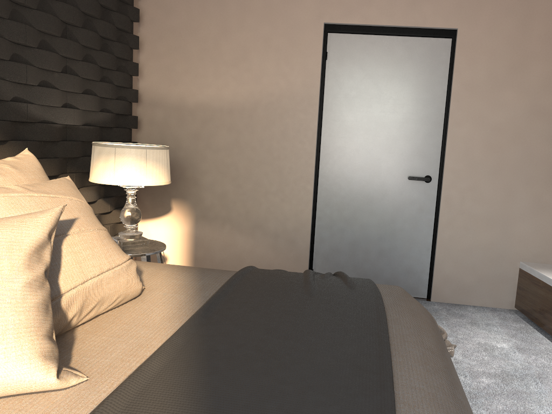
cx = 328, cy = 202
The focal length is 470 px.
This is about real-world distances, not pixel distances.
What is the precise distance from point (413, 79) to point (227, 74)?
4.77 ft

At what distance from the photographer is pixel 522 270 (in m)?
3.62

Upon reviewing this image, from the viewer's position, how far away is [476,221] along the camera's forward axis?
3655mm

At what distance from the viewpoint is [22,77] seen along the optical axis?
245cm

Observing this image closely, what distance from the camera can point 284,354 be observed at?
127cm

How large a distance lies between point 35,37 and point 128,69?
38.9 inches

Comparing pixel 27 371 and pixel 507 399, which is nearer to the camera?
pixel 27 371

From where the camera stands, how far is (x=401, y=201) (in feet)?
12.3

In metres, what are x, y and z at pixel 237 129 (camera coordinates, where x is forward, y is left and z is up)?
(3.77, 0.72, 0.58)

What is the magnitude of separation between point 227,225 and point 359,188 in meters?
1.12

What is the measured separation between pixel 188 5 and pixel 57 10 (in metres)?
1.17

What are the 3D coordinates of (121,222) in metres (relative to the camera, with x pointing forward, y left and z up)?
(3.62, 1.58, -0.16)

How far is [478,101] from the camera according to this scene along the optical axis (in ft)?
11.6

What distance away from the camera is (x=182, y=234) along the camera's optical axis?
3927mm

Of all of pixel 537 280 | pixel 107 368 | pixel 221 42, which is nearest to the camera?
pixel 107 368

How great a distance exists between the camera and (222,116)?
3.77m

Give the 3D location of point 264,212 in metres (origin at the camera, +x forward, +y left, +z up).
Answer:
(3.83, 0.51, -0.08)

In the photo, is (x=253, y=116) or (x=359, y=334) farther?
(x=253, y=116)

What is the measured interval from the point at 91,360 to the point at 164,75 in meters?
3.03

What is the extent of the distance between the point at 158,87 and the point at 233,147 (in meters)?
0.77

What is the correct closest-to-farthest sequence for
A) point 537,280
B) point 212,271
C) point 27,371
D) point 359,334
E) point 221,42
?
point 27,371 < point 359,334 < point 212,271 < point 537,280 < point 221,42

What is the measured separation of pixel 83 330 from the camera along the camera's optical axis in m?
1.36

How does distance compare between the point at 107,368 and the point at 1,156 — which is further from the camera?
the point at 1,156
